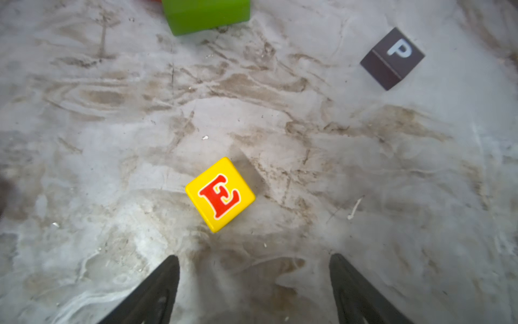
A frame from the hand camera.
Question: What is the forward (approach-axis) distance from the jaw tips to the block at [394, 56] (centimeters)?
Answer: 8.5

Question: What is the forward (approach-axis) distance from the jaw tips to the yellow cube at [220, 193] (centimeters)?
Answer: 1.9

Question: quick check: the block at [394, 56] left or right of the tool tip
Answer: right

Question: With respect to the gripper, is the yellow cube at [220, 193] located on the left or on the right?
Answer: left

